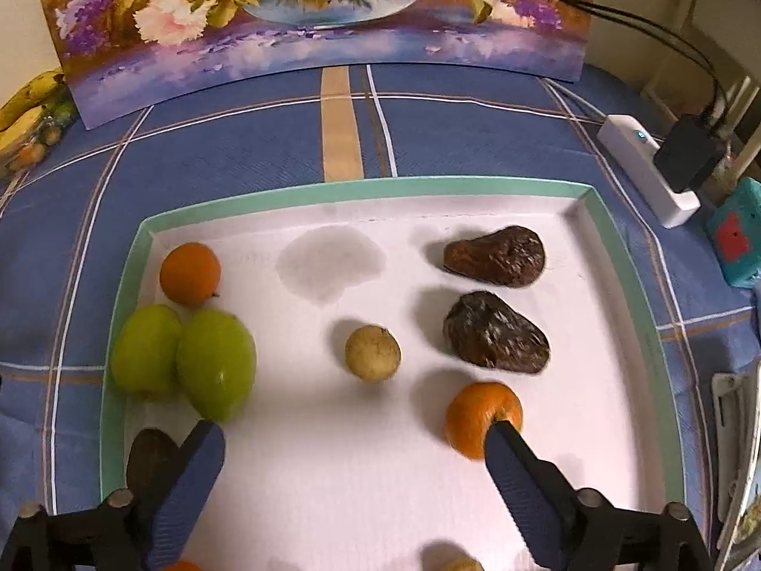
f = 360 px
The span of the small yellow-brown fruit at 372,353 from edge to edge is 1 inch.
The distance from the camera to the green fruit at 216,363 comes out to 6 inches.
